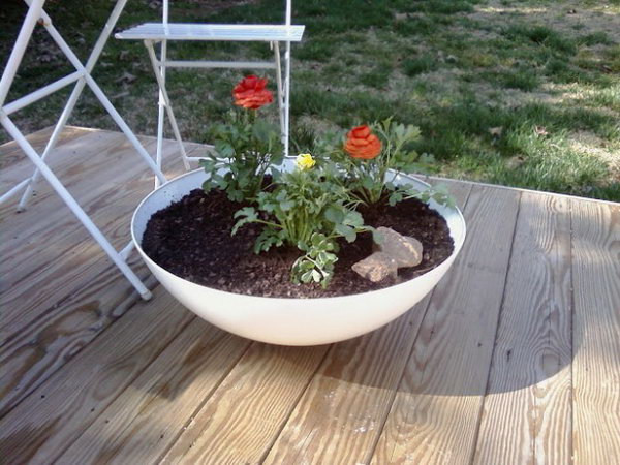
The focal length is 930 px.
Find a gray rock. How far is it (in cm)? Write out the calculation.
Position in the image: (390, 256)
Endpoints: (358, 273), (419, 241)
Size in pixels = sqrt((419 - 358)^2 + (273 - 241)^2) = 69 px
Actual size ≈ 10.6 cm
Depth = focal length * actual size / size in pixels = 930 * 10.6 / 69 = 142.9 cm
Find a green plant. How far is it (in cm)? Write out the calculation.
Position in the image: (306, 219)
Endpoints: (280, 177), (333, 272)
Size in pixels = sqrt((333 - 280)^2 + (272 - 177)^2) = 109 px
Actual size ≈ 16.5 cm
Depth = focal length * actual size / size in pixels = 930 * 16.5 / 109 = 140.8 cm
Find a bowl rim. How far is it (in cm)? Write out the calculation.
Position in the image: (295, 299)
Endpoints: (133, 243), (453, 258)
Size in pixels = sqrt((453 - 133)^2 + (258 - 243)^2) = 320 px
Actual size ≈ 48.2 cm
Depth = focal length * actual size / size in pixels = 930 * 48.2 / 320 = 140.1 cm
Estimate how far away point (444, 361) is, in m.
1.49
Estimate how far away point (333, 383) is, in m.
1.44
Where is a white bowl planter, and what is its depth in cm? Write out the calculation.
Position in the image: (292, 311)
Endpoints: (147, 265), (416, 302)
Size in pixels = sqrt((416 - 147)^2 + (302 - 265)^2) = 272 px
Actual size ≈ 39.4 cm
Depth = focal length * actual size / size in pixels = 930 * 39.4 / 272 = 134.7 cm
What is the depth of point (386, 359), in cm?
149.2
